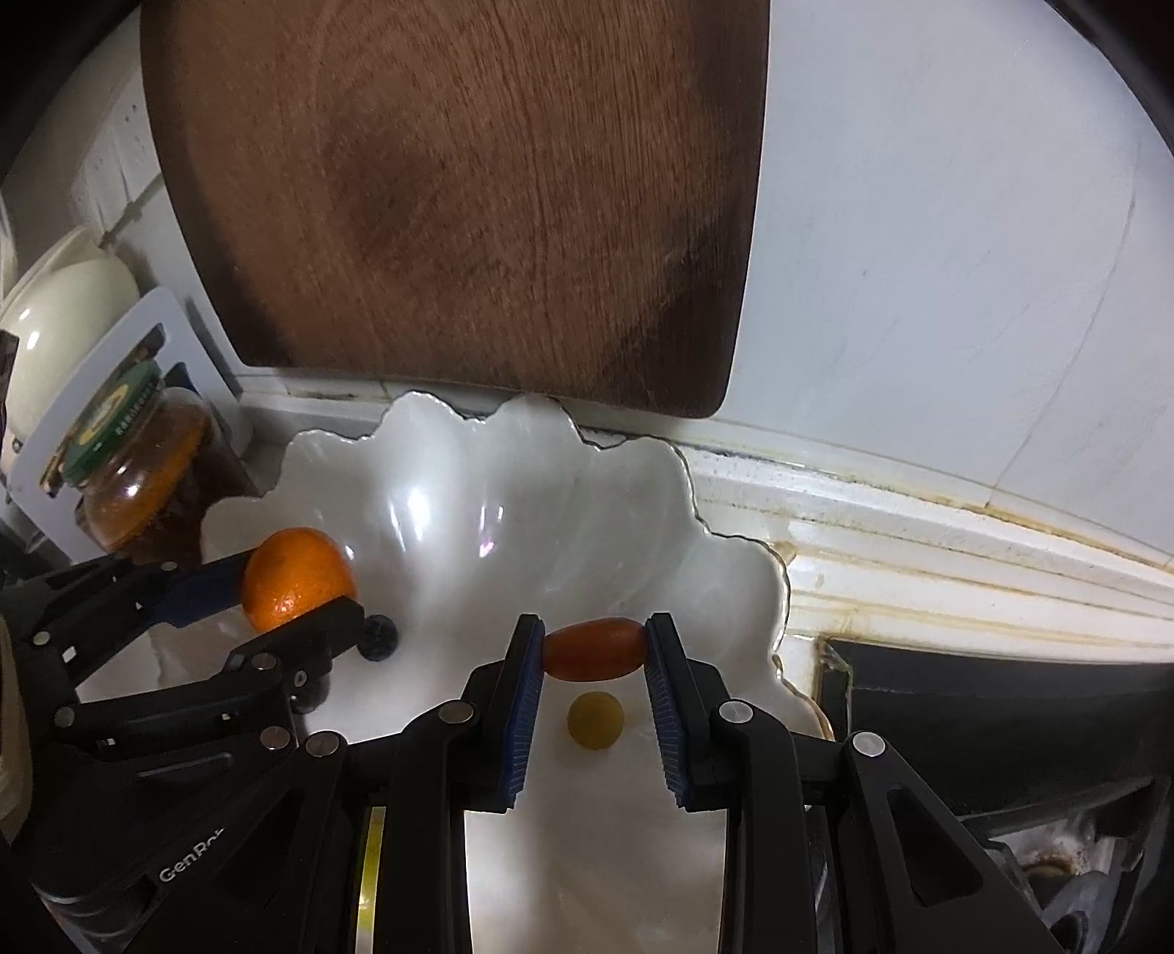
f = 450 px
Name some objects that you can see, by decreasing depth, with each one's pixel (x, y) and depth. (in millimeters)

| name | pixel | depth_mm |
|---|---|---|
| white scalloped bowl | [452, 528] | 218 |
| yellow round fruit | [595, 720] | 159 |

